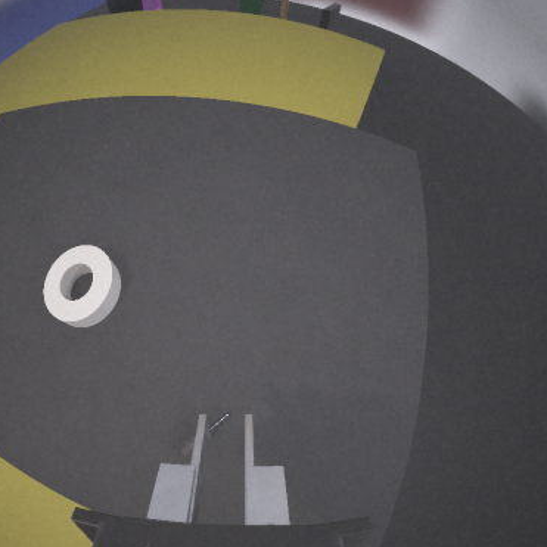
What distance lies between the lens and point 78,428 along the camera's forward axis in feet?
0.535

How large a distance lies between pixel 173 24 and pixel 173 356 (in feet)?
2.290

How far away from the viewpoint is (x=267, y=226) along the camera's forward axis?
25.2 cm

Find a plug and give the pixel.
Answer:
(214, 426)

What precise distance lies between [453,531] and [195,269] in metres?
1.485

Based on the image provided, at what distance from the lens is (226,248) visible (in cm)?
23.8

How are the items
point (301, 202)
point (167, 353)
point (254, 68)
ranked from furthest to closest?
point (254, 68)
point (301, 202)
point (167, 353)

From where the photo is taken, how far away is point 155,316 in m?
0.208

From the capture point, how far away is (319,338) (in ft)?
0.711

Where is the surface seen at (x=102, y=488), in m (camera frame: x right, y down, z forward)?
(-0.125, 0.156, 0.147)

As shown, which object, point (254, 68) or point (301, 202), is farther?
point (254, 68)

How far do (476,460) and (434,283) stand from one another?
2.717ft

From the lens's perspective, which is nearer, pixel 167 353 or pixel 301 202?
pixel 167 353

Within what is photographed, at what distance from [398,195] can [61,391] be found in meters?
0.367

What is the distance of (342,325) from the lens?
0.223 metres

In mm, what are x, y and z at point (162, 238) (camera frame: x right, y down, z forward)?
(-93, -32, 236)

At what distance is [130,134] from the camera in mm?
289

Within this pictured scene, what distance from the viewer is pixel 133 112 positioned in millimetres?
308
